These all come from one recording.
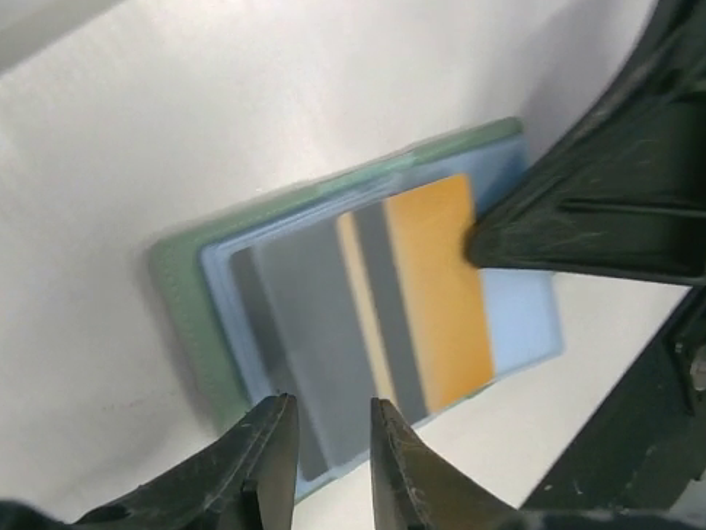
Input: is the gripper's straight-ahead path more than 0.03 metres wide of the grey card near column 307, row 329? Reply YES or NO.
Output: NO.
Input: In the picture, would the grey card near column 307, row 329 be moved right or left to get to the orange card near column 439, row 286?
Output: right
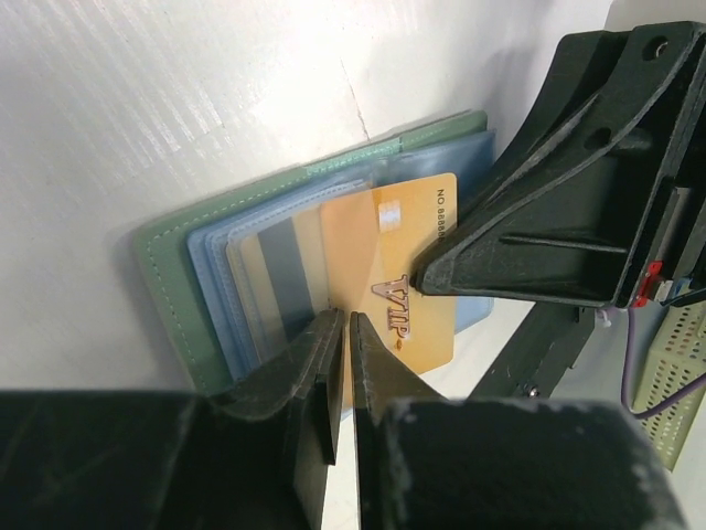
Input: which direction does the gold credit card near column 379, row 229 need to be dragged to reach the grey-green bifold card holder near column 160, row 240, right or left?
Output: left
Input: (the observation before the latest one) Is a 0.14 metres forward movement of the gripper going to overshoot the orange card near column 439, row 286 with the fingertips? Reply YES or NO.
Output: YES.
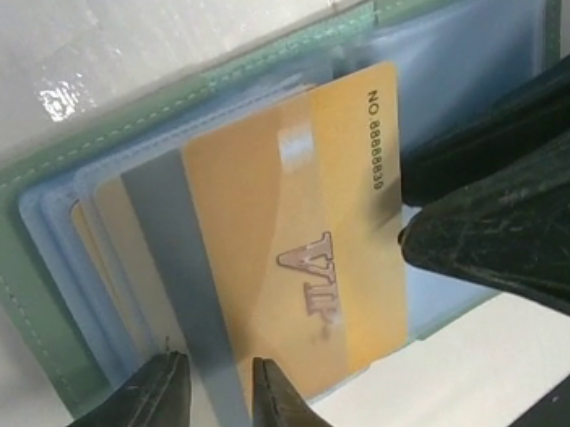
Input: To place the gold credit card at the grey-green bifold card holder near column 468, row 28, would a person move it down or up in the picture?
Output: up
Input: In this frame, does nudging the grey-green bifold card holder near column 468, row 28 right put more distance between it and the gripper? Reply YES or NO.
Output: YES.
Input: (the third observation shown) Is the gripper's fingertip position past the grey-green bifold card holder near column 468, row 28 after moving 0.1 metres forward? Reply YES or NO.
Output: YES.
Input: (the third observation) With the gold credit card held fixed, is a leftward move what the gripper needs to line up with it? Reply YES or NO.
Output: NO.
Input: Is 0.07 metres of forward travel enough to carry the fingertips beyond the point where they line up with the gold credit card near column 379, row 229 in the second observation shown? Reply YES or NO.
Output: YES.
